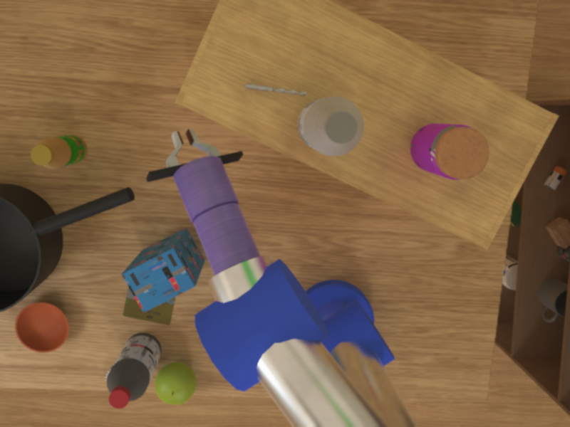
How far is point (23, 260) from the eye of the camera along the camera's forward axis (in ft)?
3.360

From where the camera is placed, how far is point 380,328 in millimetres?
1078

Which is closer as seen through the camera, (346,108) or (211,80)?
(346,108)

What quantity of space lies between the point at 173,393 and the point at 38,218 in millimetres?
372

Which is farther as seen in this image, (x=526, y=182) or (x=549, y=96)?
(x=549, y=96)

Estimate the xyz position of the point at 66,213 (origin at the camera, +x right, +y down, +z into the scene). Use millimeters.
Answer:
(-334, -1, 895)

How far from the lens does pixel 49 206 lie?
1012 mm

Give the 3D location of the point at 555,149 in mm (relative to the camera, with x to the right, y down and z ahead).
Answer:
(770, -184, 1667)

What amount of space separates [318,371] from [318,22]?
1.337 ft

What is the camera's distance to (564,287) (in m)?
1.650

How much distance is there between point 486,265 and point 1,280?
86.9 centimetres

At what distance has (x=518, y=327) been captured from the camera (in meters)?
1.753

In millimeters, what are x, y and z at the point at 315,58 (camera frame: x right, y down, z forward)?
(37, -189, 711)

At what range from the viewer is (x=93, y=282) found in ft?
3.414

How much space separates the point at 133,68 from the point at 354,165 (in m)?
0.460

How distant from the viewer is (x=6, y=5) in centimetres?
95.7

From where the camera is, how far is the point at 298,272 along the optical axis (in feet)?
3.456

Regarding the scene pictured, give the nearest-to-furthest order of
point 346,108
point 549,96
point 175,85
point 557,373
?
point 346,108 < point 175,85 < point 557,373 < point 549,96

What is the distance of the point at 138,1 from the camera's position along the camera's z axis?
0.965 metres

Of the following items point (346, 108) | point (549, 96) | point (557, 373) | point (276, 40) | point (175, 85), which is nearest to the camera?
point (346, 108)

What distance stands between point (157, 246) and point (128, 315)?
16.3cm

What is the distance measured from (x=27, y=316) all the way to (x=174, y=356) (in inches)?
10.55

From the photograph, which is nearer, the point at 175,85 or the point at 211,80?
the point at 211,80
